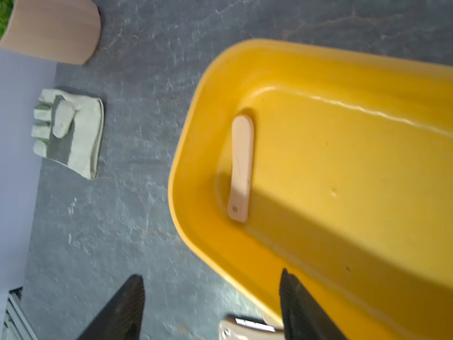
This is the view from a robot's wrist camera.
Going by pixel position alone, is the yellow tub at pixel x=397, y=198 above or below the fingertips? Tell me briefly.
The yellow tub at pixel x=397, y=198 appears above the fingertips in the picture.
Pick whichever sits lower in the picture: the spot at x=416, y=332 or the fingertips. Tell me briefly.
The spot at x=416, y=332 is lower in the picture.
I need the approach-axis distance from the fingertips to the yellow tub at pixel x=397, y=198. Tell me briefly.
Approx. 3.1 inches.
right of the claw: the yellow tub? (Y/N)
Y.
